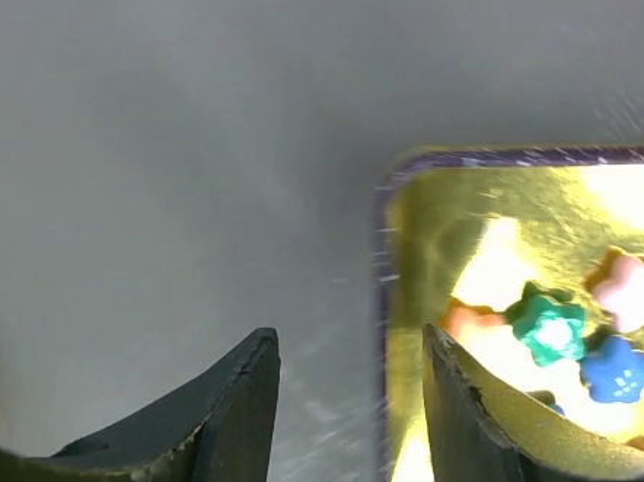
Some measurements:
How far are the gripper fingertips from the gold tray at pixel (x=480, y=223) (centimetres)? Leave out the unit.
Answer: 6.6
